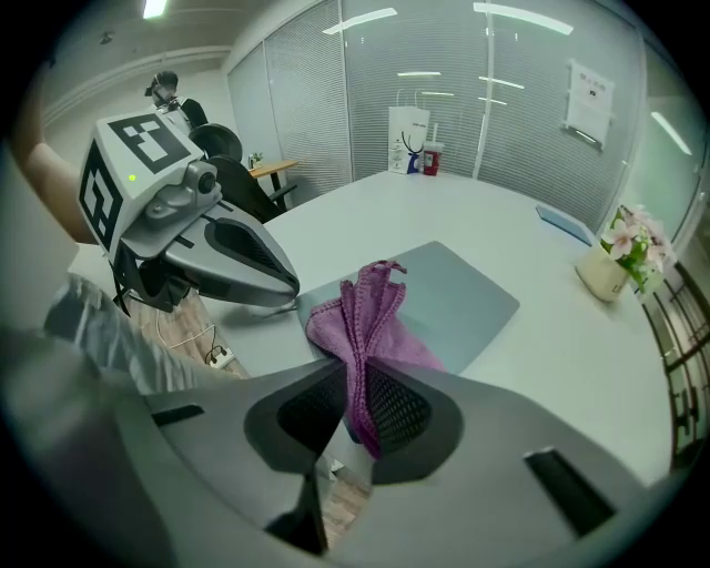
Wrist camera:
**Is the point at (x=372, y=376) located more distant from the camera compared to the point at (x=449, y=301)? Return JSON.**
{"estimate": false}

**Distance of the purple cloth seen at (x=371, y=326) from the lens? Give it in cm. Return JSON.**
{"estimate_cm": 11.2}

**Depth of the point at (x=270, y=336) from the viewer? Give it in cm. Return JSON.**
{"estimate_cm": 15.8}

